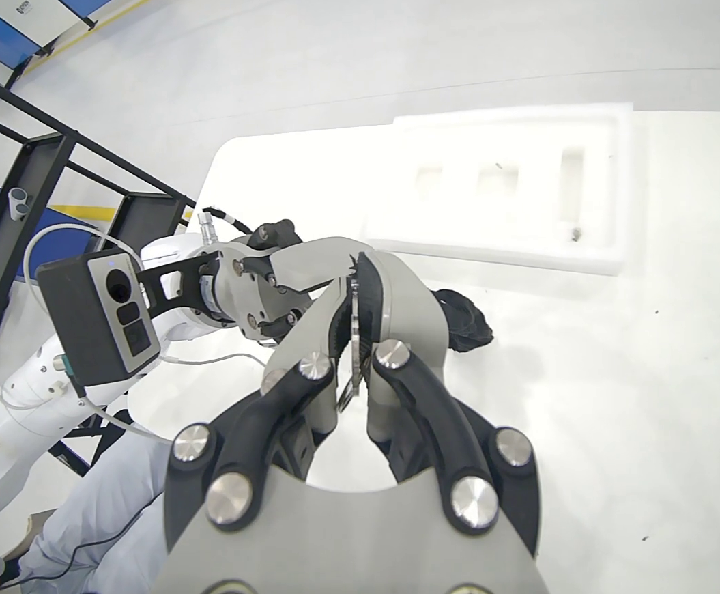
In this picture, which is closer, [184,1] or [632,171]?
[632,171]

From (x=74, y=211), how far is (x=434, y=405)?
2.75m

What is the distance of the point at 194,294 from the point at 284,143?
46.9cm

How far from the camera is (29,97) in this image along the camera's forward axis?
3453 millimetres

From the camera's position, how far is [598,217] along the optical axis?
0.35m

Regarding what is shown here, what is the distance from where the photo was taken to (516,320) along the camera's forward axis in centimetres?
38.6

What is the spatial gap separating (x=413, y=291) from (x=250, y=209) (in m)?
0.58

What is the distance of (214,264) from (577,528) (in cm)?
42.3

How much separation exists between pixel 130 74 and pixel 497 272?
336.1cm

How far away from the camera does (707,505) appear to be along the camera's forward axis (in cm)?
27.4

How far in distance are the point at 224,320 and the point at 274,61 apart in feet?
6.42

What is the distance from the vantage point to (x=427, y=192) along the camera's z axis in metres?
0.44

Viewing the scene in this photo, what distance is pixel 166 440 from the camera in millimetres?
561

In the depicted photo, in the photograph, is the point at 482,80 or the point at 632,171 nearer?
the point at 632,171

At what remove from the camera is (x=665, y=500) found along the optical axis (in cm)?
29.0

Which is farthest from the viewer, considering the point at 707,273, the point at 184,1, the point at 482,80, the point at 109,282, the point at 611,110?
the point at 184,1

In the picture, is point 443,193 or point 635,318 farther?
point 443,193

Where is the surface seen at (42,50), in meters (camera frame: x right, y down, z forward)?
(-3.993, -3.058, 3.559)

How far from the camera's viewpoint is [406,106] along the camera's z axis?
1256 millimetres

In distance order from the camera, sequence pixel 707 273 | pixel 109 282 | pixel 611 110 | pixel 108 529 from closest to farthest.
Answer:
pixel 109 282 < pixel 707 273 < pixel 611 110 < pixel 108 529

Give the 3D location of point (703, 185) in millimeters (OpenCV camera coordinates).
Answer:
(396, -127, 330)

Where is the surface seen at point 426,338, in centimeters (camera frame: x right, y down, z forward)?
(2.1, 1.3, 10.3)

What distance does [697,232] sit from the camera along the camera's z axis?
325 millimetres
